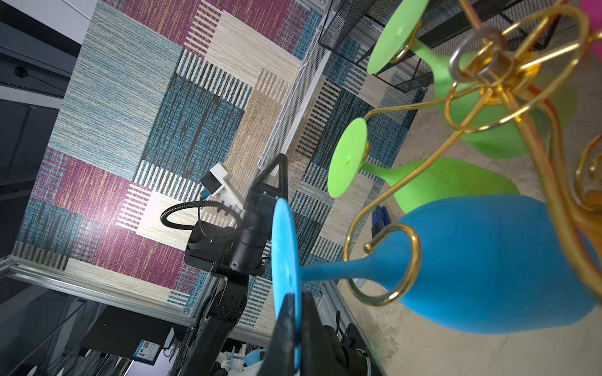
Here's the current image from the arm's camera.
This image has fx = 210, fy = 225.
(1) Depth check: which is nearer the camera, pixel column 335, row 192 or pixel column 283, row 357?
Solution: Pixel column 283, row 357
(2) For this image, determine the depth of pixel column 227, row 294.
Solution: Roughly 36.9cm
(3) What is the depth value of pixel column 294, row 340?
Solution: Roughly 6.8cm
(4) Out of pixel column 456, row 182 and pixel column 316, row 260, which is closer in?
Solution: Pixel column 456, row 182
